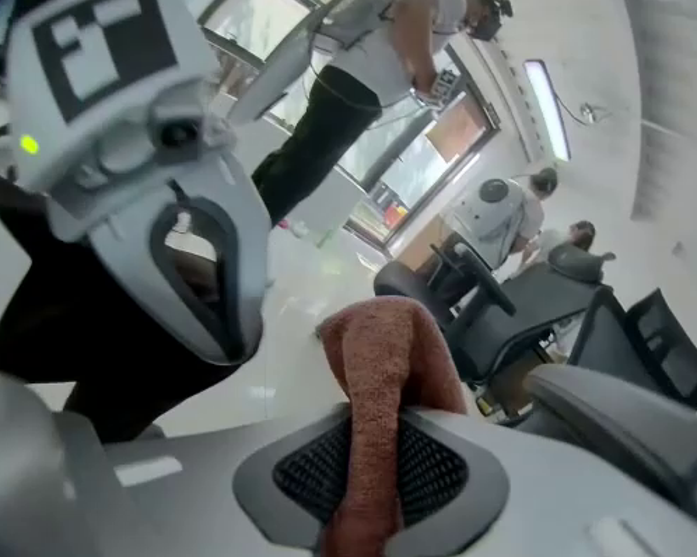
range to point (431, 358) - 0.09 meters
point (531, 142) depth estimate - 2.13 meters
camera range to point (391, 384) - 0.08 meters
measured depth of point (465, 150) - 2.56 meters
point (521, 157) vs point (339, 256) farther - point (521, 157)
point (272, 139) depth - 1.46 meters
